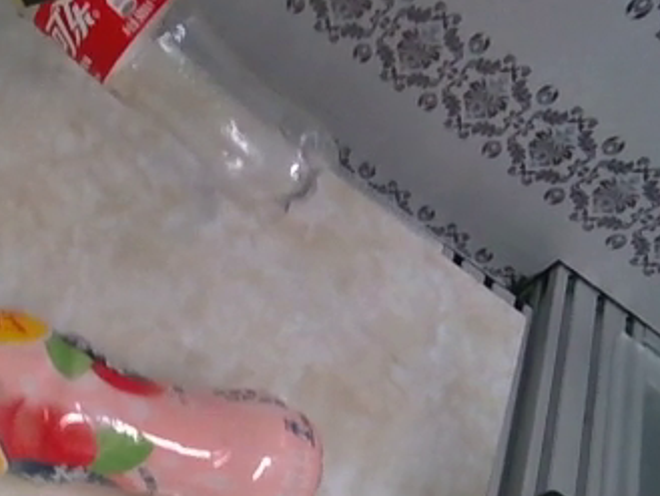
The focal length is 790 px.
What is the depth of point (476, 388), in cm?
50.5
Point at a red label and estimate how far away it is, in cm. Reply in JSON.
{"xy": [97, 25], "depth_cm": 36.6}
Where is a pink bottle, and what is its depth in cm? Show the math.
Pixel: (13, 396)
Endpoints: (51, 481), (94, 353)
Size in pixels = √((94 − 51)² + (481 − 353)²) = 135 px
Actual size ≈ 5.3 cm
Depth = focal length × actual size ÷ size in pixels = 790 × 5.3 ÷ 135 = 31.0 cm
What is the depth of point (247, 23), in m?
0.588
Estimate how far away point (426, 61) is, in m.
0.553
